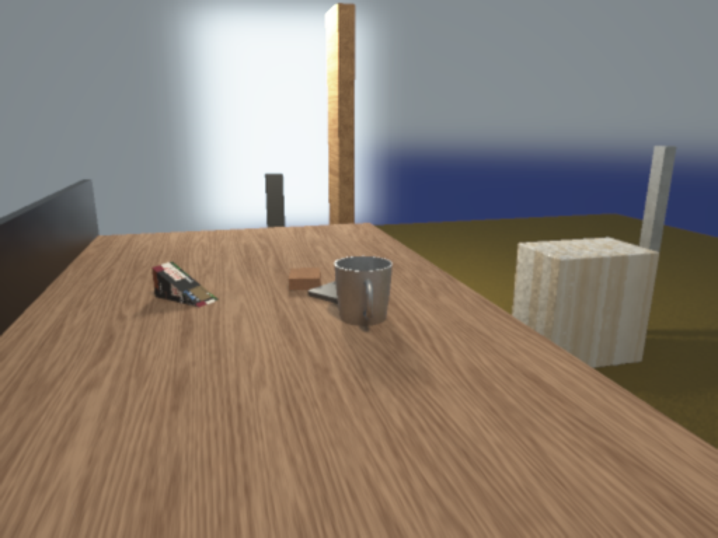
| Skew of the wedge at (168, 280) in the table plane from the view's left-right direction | 29 deg |
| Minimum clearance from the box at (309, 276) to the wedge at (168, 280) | 4.9 in |
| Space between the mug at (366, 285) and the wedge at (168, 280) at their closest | 8.7 in |
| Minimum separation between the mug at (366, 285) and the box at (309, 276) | 4.6 in |
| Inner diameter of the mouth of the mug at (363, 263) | 3.3 in |
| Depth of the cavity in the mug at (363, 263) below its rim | 3.3 in |
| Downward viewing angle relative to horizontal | 16 deg |
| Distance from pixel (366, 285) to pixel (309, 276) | 9.4 in |
